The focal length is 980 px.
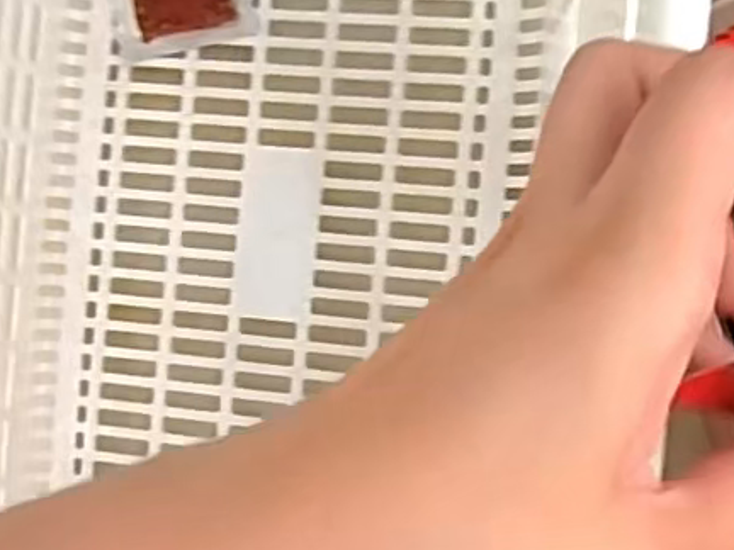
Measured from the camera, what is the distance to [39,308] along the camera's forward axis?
0.479 metres

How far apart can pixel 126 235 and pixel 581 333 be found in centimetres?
37.1

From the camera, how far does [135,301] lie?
1.596 ft

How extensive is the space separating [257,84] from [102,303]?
0.134 m

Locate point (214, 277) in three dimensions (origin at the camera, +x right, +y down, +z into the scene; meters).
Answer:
(-0.075, 0.001, 0.479)

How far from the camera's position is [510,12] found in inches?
18.27

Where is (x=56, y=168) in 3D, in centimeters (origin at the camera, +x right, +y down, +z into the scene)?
(-15.4, -5.3, 48.3)

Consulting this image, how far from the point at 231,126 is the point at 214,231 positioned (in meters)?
0.052

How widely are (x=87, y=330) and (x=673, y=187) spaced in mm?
382

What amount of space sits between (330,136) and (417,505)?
34.3 cm

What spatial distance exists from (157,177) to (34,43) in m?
0.085

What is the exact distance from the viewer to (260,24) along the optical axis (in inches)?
18.85

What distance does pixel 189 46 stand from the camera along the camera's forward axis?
0.484m

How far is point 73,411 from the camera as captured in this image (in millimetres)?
487

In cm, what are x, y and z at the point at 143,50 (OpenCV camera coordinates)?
(-11.2, -11.2, 48.8)

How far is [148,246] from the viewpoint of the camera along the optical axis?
1.591 ft

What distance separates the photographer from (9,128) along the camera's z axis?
456 mm

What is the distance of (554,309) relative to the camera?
0.153 metres
